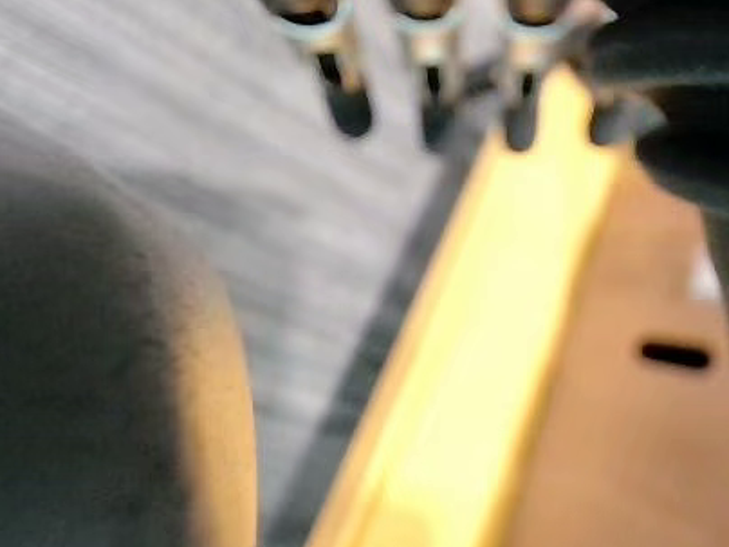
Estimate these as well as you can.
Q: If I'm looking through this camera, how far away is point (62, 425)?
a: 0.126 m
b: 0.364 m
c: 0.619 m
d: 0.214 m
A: a: 0.126 m
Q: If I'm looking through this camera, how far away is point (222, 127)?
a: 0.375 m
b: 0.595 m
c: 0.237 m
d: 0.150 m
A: b: 0.595 m
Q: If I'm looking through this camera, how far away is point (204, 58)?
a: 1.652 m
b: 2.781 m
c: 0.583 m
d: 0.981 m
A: c: 0.583 m
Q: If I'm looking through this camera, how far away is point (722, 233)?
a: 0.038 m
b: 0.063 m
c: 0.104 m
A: b: 0.063 m
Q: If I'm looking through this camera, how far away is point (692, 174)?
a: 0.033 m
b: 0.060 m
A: b: 0.060 m
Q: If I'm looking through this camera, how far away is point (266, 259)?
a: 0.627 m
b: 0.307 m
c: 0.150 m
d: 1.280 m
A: a: 0.627 m
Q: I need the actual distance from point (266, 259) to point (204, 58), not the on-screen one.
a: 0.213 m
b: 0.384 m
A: a: 0.213 m
